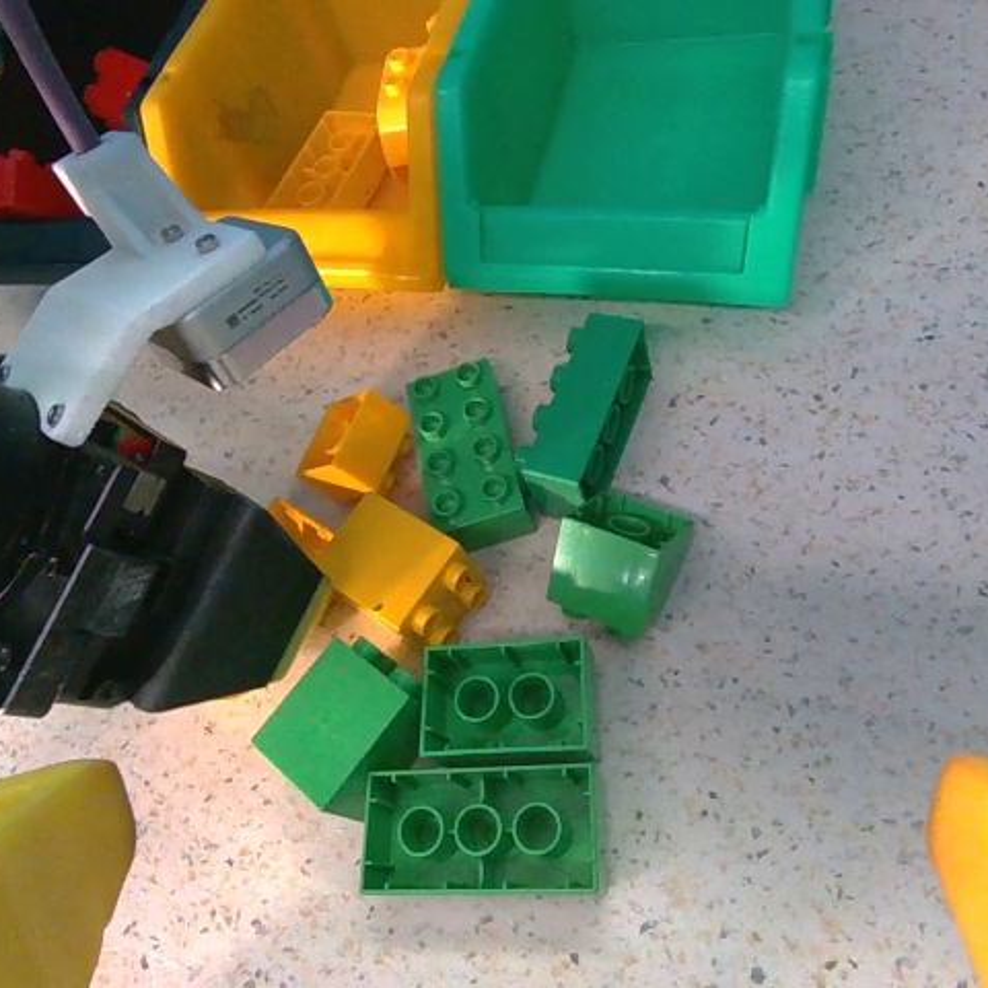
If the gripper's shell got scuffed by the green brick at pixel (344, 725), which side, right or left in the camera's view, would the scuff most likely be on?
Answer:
Left
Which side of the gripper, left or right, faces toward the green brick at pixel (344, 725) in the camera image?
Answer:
Left
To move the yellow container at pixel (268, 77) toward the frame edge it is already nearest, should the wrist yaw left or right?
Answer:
Right
